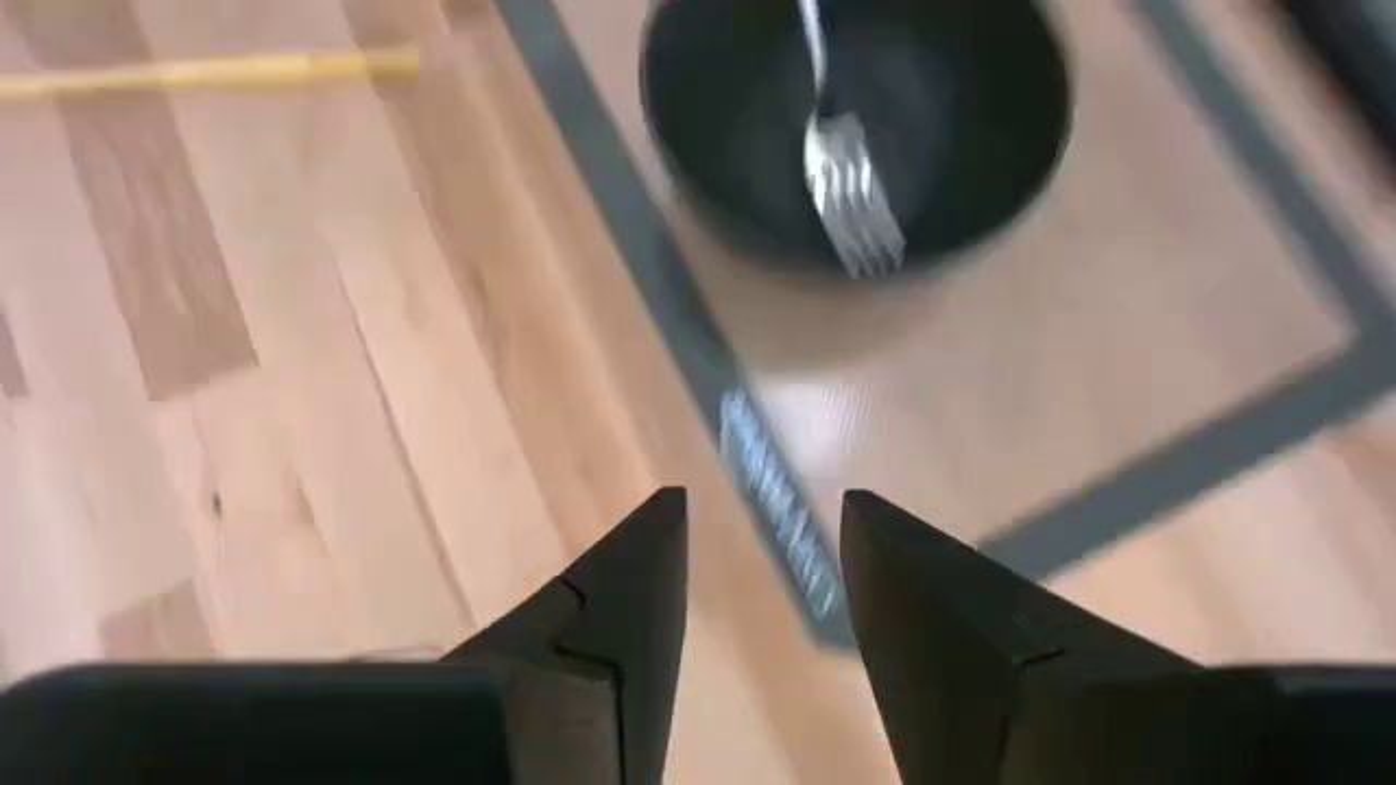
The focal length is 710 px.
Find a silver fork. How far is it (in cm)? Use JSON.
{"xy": [860, 227], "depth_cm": 29.2}
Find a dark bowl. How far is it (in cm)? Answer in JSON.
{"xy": [947, 66], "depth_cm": 27.2}
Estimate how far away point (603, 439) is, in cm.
28.8
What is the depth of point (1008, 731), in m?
0.060
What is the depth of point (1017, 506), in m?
0.283
